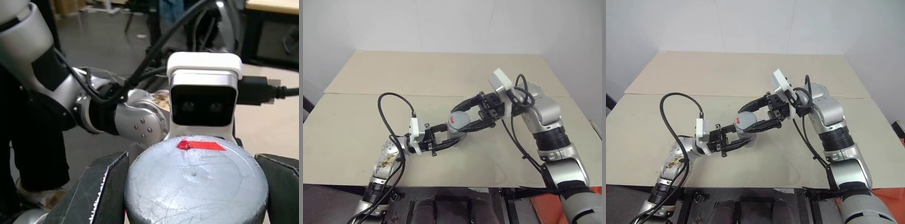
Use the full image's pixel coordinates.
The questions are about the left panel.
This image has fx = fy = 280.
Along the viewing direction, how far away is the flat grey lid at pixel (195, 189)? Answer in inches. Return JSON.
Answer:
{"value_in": 3.3}
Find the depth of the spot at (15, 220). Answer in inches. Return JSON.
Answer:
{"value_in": 15.7}
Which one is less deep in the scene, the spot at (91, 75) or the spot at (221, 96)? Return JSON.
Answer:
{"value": "spot at (221, 96)"}
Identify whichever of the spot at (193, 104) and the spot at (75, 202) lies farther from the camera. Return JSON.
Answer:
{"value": "spot at (193, 104)"}
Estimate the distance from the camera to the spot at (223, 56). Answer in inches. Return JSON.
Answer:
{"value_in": 7.3}
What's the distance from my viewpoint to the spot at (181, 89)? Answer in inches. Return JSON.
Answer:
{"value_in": 7.0}
